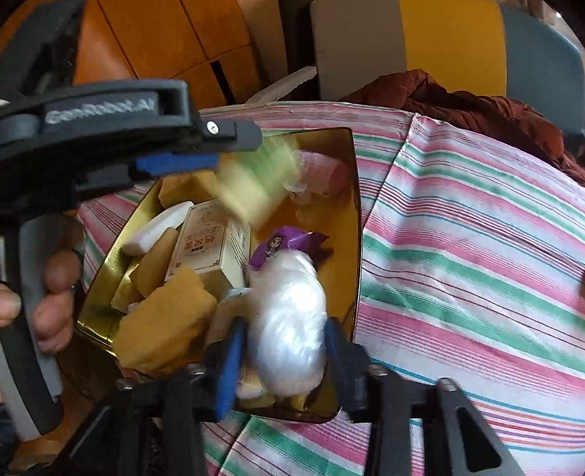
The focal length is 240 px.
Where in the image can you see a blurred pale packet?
[254, 180]

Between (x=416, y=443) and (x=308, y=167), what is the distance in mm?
261

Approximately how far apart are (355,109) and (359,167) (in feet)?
0.659

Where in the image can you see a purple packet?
(285, 241)

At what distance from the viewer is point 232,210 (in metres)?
0.210

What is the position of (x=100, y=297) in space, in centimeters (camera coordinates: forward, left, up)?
(21.2, 22.5, -6.5)

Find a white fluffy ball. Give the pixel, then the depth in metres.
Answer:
(289, 318), 0.096 metres

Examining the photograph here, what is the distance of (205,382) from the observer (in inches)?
2.64

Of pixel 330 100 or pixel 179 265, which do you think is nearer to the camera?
pixel 179 265

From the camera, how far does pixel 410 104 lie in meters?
0.433

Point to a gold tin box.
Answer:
[354, 227]

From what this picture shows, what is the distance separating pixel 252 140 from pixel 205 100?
1.147 metres

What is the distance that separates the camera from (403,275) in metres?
0.184

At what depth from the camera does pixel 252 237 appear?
25.2 centimetres

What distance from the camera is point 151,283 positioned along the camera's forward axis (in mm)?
185

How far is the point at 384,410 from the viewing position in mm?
53

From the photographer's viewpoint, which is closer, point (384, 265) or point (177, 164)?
point (177, 164)

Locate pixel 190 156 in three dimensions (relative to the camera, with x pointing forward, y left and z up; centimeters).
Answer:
(14.7, 6.8, 5.6)

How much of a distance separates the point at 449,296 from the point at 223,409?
0.584ft

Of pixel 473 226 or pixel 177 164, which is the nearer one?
pixel 177 164

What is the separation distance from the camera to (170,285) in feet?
0.427
